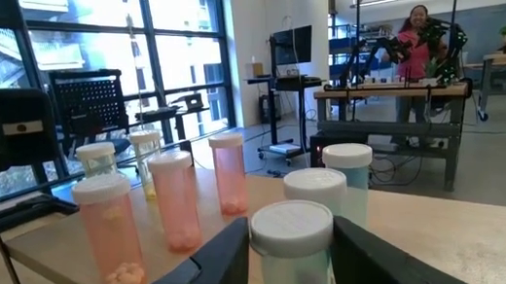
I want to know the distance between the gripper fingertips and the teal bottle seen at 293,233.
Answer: 15mm
